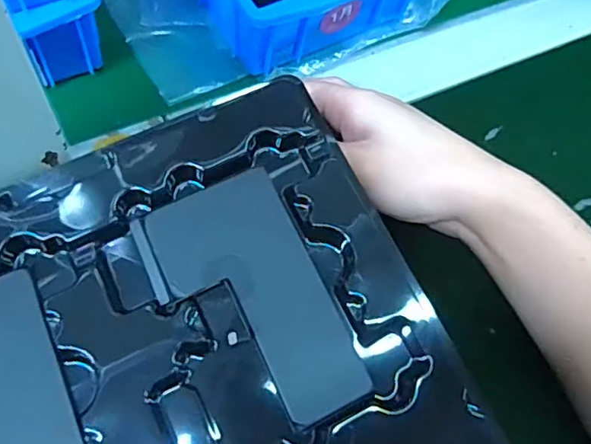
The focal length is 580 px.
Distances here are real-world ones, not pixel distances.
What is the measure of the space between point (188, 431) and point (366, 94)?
6.67 inches

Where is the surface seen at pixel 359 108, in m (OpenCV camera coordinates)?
(0.031, -0.056, 0.277)

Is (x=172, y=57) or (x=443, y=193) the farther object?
(x=172, y=57)

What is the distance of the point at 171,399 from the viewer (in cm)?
21.4

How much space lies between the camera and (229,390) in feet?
0.72

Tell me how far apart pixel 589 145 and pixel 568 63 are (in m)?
0.06

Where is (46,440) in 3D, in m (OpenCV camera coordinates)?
(-0.085, 0.073, 0.207)

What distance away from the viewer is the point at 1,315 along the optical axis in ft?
0.70

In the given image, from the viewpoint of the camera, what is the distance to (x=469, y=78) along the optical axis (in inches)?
14.50

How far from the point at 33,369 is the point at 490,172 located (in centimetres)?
20.2

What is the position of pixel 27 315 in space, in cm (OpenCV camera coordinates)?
(-9.8, 3.3, 21.5)

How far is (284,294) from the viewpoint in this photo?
22.7 centimetres

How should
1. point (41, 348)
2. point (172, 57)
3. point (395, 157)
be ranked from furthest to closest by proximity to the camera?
point (172, 57) → point (395, 157) → point (41, 348)

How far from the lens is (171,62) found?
0.36 m

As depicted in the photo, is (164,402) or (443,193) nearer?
(164,402)

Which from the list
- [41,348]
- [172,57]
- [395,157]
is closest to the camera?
[41,348]

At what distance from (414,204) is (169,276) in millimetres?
117

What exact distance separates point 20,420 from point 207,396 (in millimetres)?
64

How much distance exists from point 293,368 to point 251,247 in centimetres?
4.7

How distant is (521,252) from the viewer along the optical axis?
10.36 inches

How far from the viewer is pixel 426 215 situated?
275 mm

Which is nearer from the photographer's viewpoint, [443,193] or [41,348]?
[41,348]

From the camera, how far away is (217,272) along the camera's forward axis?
22.9 centimetres
